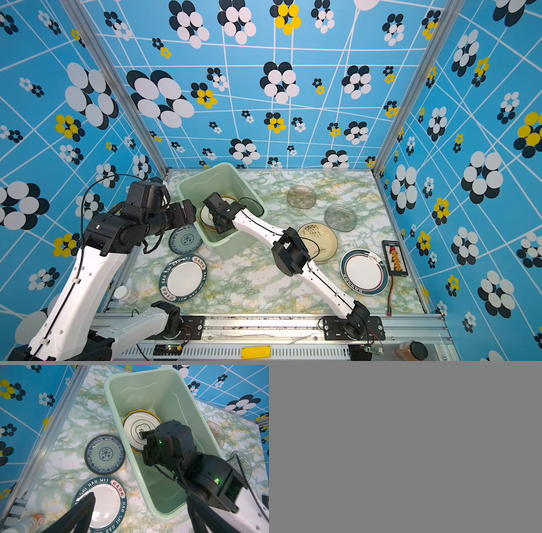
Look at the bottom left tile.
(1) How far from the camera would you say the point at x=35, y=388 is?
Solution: 31.8 cm
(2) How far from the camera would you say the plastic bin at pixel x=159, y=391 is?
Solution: 37.0 cm
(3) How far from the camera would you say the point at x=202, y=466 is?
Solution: 16.9 cm
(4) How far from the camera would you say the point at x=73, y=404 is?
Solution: 40.4 cm
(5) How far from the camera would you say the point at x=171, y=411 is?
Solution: 38.2 cm
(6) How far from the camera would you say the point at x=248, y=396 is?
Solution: 54.1 cm
